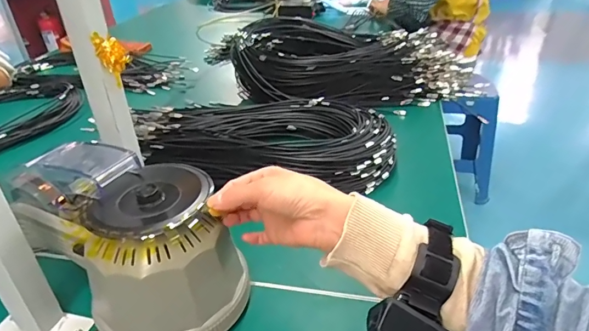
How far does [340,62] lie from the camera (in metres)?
0.88

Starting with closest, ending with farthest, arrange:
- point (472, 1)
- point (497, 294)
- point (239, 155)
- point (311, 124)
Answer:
1. point (497, 294)
2. point (239, 155)
3. point (311, 124)
4. point (472, 1)

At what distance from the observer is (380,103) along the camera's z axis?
0.91m

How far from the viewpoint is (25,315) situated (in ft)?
1.33

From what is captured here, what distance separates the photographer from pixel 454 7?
1.44m

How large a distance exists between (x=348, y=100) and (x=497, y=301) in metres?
0.65

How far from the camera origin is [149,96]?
40.16 inches

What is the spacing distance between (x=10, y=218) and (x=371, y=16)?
5.020 ft

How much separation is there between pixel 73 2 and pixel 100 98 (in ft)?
0.34

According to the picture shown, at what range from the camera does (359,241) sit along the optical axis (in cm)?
33.0

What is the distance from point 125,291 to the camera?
36.5 centimetres

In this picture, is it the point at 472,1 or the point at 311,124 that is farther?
the point at 472,1

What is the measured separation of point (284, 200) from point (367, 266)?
0.282 ft

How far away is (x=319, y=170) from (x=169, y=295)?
29.7 centimetres

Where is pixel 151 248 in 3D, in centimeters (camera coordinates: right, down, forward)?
(-12.6, 7.4, 36.4)

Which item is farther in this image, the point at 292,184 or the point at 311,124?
the point at 311,124

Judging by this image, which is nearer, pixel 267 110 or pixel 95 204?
pixel 95 204

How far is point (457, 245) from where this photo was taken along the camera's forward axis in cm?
33.7

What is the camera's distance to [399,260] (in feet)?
1.07

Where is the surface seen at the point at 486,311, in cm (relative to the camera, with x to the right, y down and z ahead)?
(14.3, 10.9, 30.0)

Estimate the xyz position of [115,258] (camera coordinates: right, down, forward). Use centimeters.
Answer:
(-15.6, 8.2, 35.9)

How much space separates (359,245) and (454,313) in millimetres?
91

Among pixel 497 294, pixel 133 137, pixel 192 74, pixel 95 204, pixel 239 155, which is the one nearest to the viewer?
pixel 497 294
